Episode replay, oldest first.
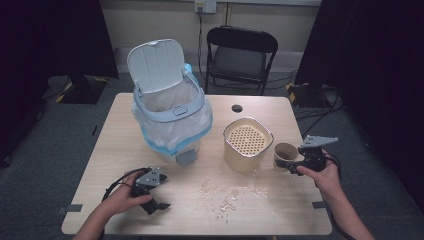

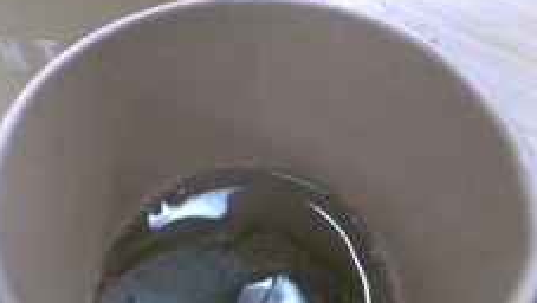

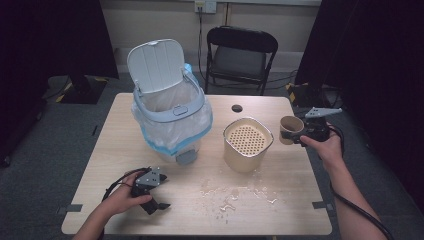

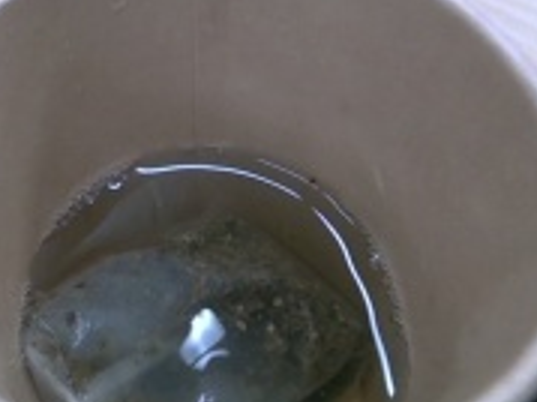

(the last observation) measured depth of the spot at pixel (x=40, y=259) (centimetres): 11.3
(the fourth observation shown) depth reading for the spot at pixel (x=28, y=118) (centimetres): 9.0
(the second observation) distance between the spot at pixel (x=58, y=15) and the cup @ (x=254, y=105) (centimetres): 5.0
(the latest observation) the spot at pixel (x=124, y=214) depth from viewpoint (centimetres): 12.7
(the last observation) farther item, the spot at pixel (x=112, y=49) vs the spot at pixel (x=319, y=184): spot at pixel (x=319, y=184)
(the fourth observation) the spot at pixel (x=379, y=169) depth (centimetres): 10.8
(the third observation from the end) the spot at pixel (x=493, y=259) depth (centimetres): 7.5
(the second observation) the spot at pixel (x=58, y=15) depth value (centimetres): 11.2
